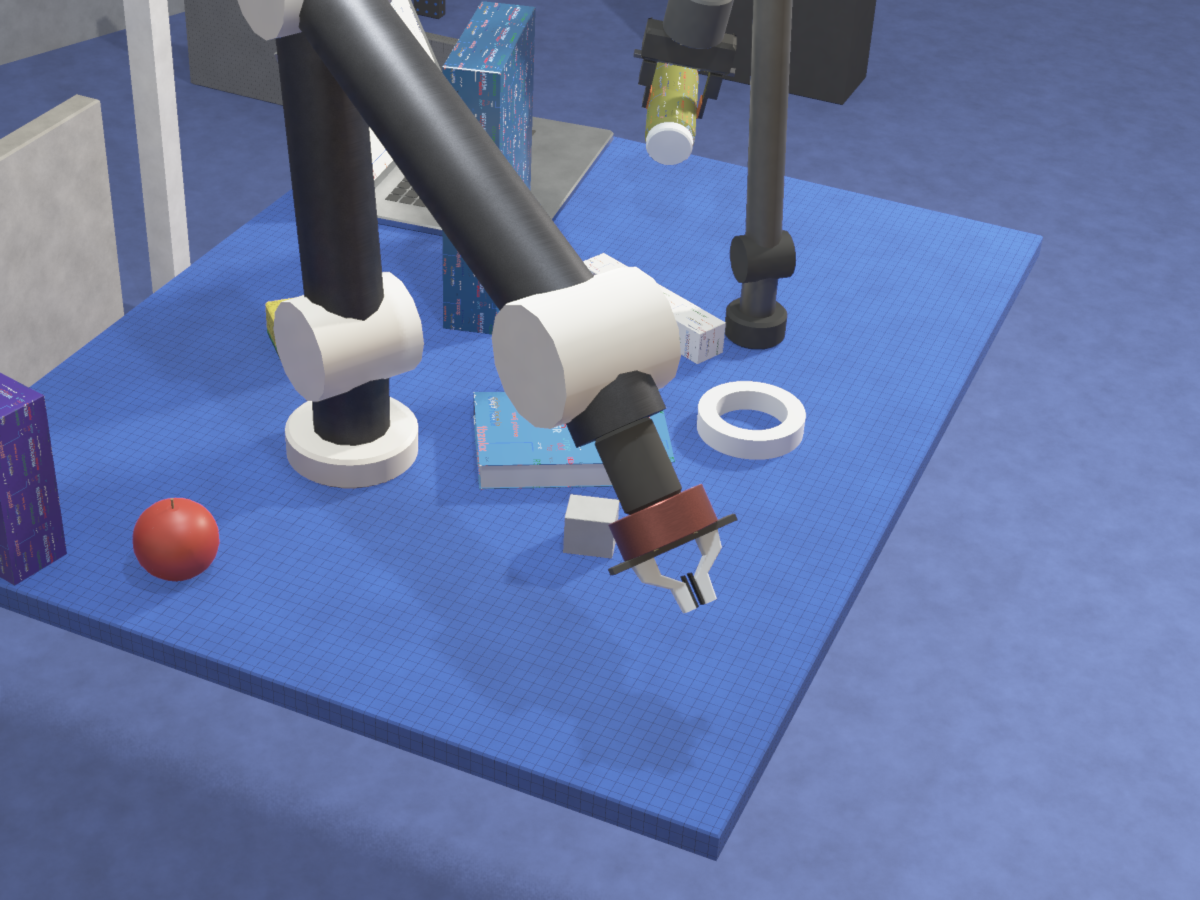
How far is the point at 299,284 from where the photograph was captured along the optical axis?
2.216 meters

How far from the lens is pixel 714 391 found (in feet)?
6.634

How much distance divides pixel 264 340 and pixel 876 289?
2.382 feet

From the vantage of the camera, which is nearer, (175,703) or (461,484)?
(461,484)

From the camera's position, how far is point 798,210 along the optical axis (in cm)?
242.9

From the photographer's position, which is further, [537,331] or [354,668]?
[354,668]

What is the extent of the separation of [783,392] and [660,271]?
322mm

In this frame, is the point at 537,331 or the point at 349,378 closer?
the point at 537,331

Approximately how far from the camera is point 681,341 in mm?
2116

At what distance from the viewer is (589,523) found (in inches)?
70.61

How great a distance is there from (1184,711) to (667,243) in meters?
1.301

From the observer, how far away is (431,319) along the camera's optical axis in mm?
2165

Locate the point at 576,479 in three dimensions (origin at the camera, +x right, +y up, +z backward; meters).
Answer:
(-0.024, -0.030, -1.904)

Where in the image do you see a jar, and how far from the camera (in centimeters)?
(672, 114), 226.4 centimeters

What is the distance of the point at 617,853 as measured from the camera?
273.9cm

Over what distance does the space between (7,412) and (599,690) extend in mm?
571

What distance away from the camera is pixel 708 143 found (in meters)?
4.706

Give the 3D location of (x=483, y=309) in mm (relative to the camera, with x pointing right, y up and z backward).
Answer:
(-131, 158, -2126)
